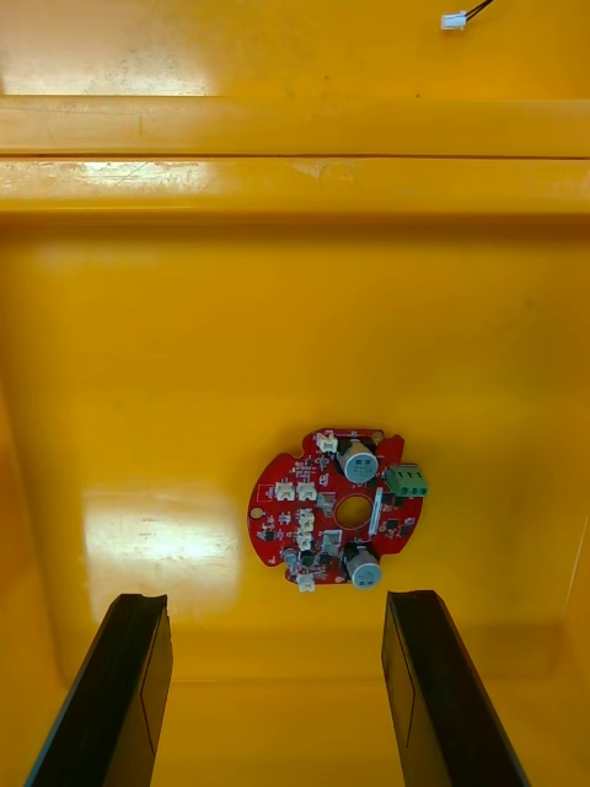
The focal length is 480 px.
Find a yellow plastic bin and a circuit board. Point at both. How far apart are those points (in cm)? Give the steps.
Yellow plastic bin: pixel (187, 252), depth ≈ 21.0 cm
Circuit board: pixel (300, 514), depth ≈ 23.7 cm
Difference in the image plane ≈ 13.1 cm
Depth difference = 23.7 − 21.0 = 2.7 cm
Straight-line distance = √(difference in the image plane² + depth difference²) = √(13.1² + 2.7²) = 13.4 cm
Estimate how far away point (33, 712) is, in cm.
26.5
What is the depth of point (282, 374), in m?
0.229
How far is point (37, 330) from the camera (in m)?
0.220
